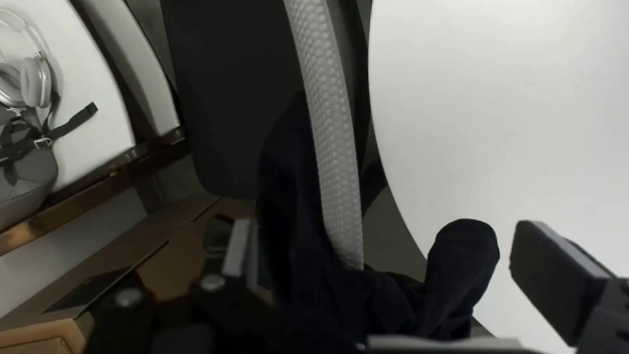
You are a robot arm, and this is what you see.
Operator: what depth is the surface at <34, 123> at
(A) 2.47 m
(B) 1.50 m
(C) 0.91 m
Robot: (C)
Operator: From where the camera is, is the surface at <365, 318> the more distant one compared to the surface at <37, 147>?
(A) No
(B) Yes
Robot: (A)
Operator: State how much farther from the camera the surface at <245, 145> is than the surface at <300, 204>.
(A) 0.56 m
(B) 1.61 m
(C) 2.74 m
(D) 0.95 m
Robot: (A)
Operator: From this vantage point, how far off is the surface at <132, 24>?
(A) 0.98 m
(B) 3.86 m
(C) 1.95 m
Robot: (A)
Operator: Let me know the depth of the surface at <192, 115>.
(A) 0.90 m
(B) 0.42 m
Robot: (A)
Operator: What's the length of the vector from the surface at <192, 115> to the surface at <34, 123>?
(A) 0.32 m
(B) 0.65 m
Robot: (A)
